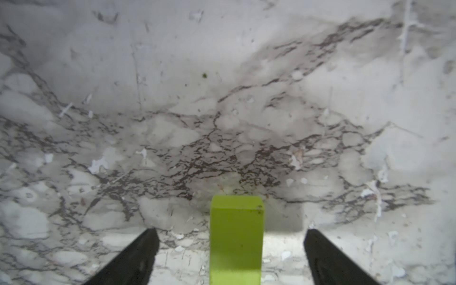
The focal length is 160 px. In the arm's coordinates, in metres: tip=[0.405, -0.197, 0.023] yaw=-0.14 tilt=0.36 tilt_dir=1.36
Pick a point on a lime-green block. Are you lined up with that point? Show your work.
Lime-green block: pixel (235, 241)
Where the gripper would land: (230, 235)
Offset right in the image ≈ 0.003 m
Offset up in the image ≈ 0.001 m
Image right, in the arm's axes = (cos(yaw), sin(yaw)) = (cos(-0.14), sin(-0.14)) = (0.990, -0.140)
Image up, in the arm's axes = (-sin(yaw), cos(yaw)) = (0.140, 0.990)
Move = offset right × image right + offset up × image up = 0.003 × (0.990, -0.140) + 0.001 × (0.140, 0.990) = (0.003, 0.001) m
New position = tip + move = (0.405, -0.197) + (0.003, 0.001) = (0.408, -0.196) m
Distance to move = √(0.003² + 0.001²) = 0.003 m
Lined up (within 0.02 m)? 0.003 < 0.02, so yes
